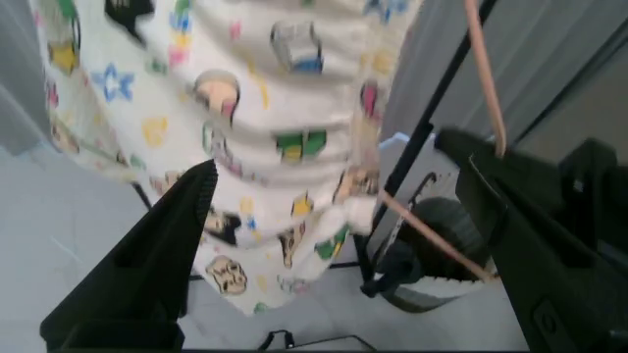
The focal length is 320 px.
Q: what depth is point [541, 120] at
Give it in metres. Leave out the unit.
A: 1.55
Q: Can you tell if point [370, 299] is more than 1 m away from the camera? Return a boolean.
A: true
Q: Estimate the camera's range to point [357, 311]. Give it in metres. Leave out the unit.
A: 1.22
Q: From the camera's point of view, is point [410, 71] more than 1 m away? Return a boolean.
A: true
Q: Guess how far point [29, 255] is from the lens. Give it in metres. Leave out the unit.
A: 1.19
Q: does point [373, 307] sit further than 2 m away from the lens
Return a boolean.
A: false
Q: Give the depth of point [55, 272] relative to the camera. Give it in metres. Leave out the unit.
A: 1.16
